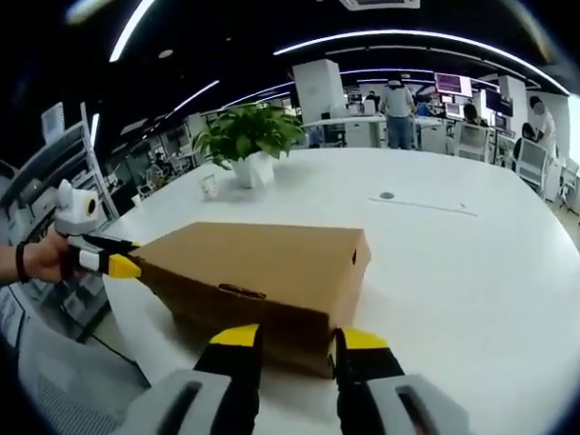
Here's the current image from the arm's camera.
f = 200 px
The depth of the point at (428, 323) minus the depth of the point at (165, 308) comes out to -11.2 centimetres.
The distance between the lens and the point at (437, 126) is 212.8 centimetres.
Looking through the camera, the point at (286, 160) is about 101.9 centimetres away.
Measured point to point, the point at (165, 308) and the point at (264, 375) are 23.4 centimetres apart.
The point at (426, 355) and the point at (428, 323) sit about 4.6 centimetres from each other.
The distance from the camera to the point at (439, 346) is 14.6 centimetres.
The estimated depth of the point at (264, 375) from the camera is 17.4 centimetres.
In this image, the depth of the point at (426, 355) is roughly 14.4 centimetres.
